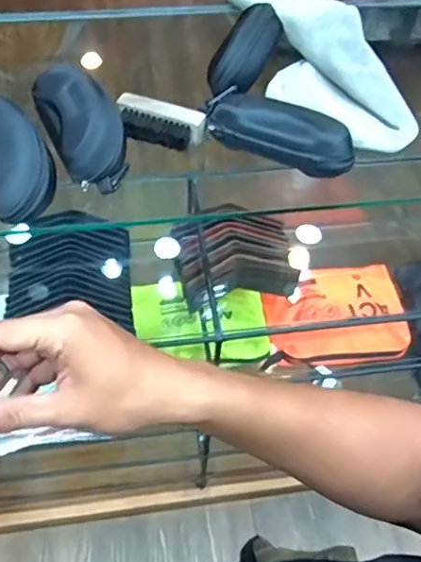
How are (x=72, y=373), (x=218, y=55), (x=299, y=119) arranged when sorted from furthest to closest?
(x=218, y=55), (x=299, y=119), (x=72, y=373)

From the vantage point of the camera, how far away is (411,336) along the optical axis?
1.15 metres

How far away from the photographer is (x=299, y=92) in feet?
2.10

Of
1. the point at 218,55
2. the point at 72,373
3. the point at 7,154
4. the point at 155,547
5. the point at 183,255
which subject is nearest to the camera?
the point at 72,373

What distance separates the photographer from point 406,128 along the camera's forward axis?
60.0cm

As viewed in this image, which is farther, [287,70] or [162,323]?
[162,323]

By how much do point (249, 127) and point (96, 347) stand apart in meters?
0.33

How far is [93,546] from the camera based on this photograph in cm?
140.1

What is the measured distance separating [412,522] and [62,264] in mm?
690

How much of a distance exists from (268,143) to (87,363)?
1.053 ft

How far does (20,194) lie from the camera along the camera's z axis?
491mm

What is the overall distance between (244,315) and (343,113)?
22.42 inches

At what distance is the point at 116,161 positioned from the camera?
532 millimetres

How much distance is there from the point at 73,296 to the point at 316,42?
0.56 meters

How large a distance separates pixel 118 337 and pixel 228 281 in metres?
0.68

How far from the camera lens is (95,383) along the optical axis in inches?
12.82

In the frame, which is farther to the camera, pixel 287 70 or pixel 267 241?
pixel 267 241

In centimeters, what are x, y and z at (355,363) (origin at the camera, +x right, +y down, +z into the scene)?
(29.7, 16.7, 113.1)

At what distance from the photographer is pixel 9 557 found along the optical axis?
1384 millimetres

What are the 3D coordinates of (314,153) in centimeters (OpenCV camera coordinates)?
(10.2, -12.6, 53.1)

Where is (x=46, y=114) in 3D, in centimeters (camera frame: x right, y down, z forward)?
(-17.3, -17.6, 55.9)

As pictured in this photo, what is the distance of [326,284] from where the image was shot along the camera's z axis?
1.17 meters

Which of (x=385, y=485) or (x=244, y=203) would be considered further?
(x=244, y=203)
